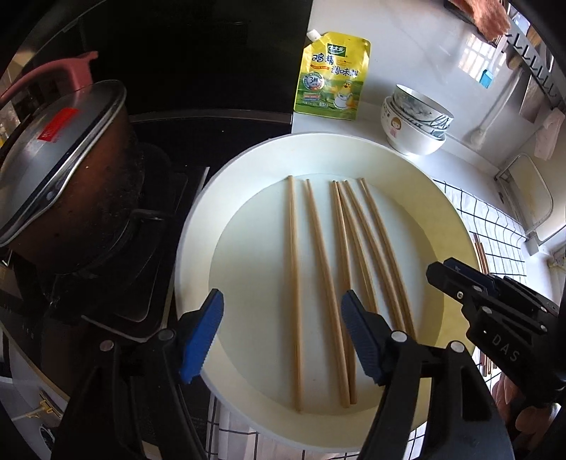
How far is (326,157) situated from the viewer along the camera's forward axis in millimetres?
231

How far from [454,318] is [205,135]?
42.3 centimetres

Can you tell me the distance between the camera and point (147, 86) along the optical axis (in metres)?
0.262

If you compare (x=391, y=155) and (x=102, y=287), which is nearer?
(x=102, y=287)

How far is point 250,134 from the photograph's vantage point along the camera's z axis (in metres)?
0.314

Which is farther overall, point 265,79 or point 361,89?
point 361,89

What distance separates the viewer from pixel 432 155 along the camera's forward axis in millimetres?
376

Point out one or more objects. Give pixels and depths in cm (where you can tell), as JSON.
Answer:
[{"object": "lidded dark pot", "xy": [64, 159]}, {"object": "large cream plate", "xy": [353, 152], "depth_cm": 22.5}, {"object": "yellow seasoning pouch", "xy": [332, 74], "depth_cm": 30.2}]

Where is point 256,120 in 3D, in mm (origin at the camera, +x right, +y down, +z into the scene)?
(-44, -201, 333)

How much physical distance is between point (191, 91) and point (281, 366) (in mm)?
411

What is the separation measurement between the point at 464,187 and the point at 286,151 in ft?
1.426

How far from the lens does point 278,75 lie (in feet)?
0.881

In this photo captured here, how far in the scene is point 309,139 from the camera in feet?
0.677

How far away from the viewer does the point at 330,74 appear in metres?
0.301

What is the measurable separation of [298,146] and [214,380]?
0.215m

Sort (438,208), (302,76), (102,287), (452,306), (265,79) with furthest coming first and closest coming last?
1. (302,76)
2. (265,79)
3. (438,208)
4. (452,306)
5. (102,287)

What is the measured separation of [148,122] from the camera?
0.312 meters

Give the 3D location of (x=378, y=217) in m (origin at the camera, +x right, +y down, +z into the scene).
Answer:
(0.109, -0.023, 0.230)
